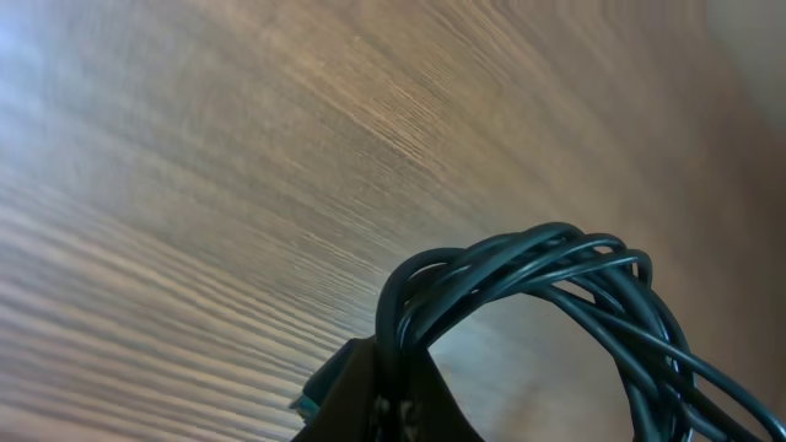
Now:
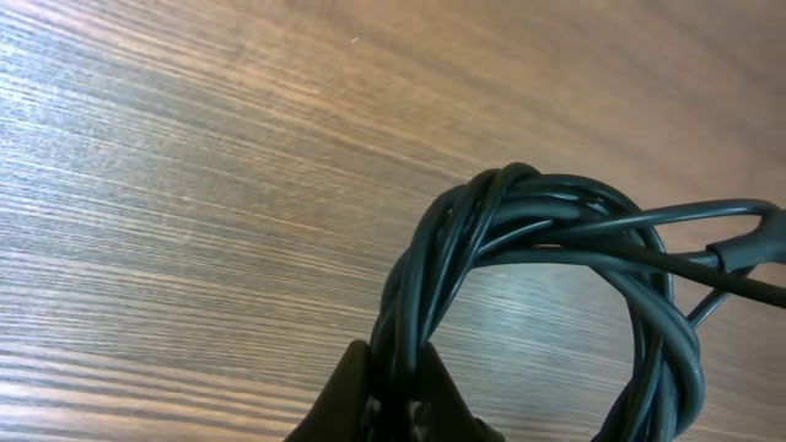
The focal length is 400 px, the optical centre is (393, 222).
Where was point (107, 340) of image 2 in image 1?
[113, 203]
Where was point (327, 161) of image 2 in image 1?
[318, 117]
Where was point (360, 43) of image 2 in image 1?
[360, 41]
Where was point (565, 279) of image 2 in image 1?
hidden
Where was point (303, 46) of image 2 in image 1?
[320, 29]
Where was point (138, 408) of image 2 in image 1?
[122, 266]
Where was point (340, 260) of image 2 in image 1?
[311, 195]
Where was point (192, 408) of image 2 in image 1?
[166, 278]
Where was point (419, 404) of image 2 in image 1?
on the gripper
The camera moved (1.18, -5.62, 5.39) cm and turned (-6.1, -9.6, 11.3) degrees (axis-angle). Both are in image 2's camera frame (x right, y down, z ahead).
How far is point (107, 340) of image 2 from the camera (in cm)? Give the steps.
Same point in image 1: (113, 203)
Lens distortion: small
Corrected for the turn = (113, 203) rotated by (6.1, 9.6, -11.3) degrees = (200, 208)
Shift in y = 208 - 340 = -132 px
Pixels from centre = 208 - 222 = -14 px
Depth = (focal length * move down - pixels from centre * move ahead) / shift = (400 * (-5.62) - (-14) * 5.39) / (-132) = (-2248 - (-75.46)) / (-132) = -2172.54 / (-132) = 16.5 cm
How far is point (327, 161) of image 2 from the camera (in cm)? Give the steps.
Same point in image 1: (318, 117)
Lens distortion: small
Corrected for the turn = (318, 117) rotated by (6.1, 9.6, -11.3) degrees = (361, 84)
Shift in y = 84 - 161 = -77 px
Pixels from centre = 84 - 222 = -138 px
Depth = (focal length * move down - pixels from centre * move ahead) / shift = (400 * (-5.62) - (-138) * 5.39) / (-77) = (-2248 - (-743.82)) / (-77) = -1504.18 / (-77) = 19.5 cm
